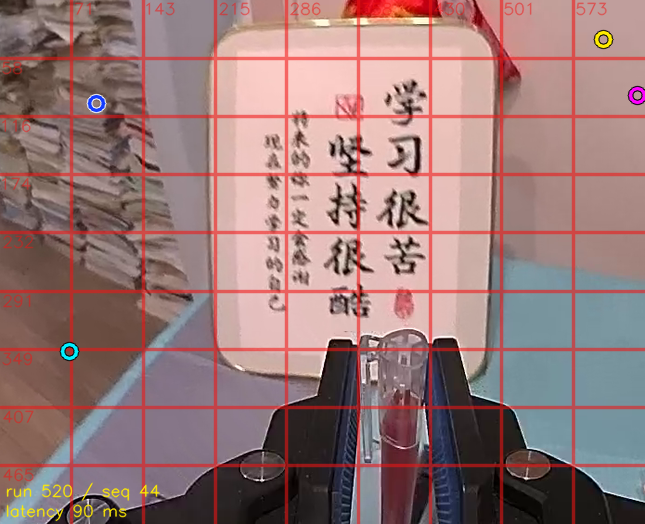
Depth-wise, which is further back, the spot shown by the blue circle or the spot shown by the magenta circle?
The spot shown by the blue circle
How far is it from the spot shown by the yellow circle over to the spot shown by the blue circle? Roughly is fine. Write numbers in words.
Ninety-three centimetres
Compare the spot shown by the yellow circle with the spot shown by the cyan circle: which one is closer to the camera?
The spot shown by the yellow circle
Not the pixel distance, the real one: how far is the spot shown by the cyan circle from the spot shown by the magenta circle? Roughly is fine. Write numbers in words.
One hundred eighteen centimetres
